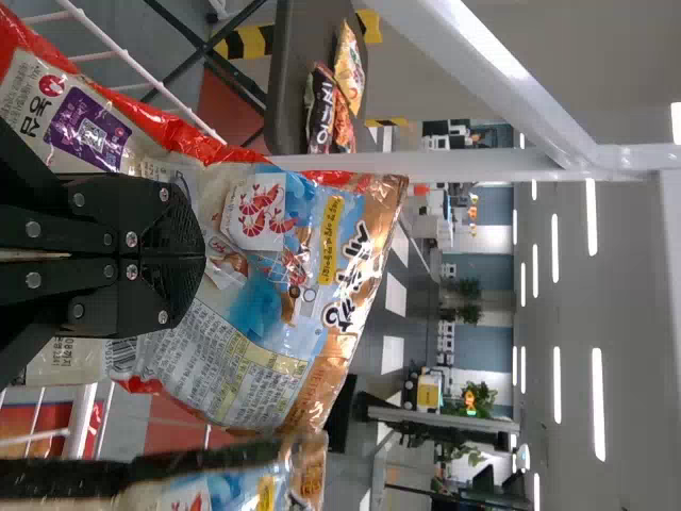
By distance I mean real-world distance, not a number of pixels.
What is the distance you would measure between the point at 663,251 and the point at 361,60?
58.45 inches

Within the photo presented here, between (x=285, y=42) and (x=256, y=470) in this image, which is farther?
(x=285, y=42)

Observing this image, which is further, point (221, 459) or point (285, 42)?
point (285, 42)

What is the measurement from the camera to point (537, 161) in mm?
233

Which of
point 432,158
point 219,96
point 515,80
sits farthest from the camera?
point 219,96

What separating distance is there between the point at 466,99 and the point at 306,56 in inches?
46.38

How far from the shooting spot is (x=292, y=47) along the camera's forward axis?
1006 mm

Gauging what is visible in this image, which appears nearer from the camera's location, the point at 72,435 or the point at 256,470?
the point at 256,470

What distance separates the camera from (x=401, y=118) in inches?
86.75

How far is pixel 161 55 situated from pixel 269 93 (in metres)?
0.94

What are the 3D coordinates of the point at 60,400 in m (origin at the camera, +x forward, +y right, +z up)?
(0.272, -0.187, -0.097)

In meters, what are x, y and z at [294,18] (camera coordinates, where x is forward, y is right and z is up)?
(1.008, -0.123, 0.569)

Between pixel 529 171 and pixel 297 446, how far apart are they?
192 mm

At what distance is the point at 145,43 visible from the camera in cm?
155.1

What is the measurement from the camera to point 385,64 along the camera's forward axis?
186.8cm

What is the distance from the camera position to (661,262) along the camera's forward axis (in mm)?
211

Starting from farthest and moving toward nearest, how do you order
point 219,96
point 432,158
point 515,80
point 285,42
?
point 219,96 > point 285,42 > point 432,158 > point 515,80

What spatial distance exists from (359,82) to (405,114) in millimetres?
801

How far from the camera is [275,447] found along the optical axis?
203 mm

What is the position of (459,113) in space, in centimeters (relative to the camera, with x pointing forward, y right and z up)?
(210.7, 57.3, 70.6)

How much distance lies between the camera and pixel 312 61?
110.9cm

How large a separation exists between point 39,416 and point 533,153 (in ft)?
1.10

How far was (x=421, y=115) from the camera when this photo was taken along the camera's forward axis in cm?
215.5
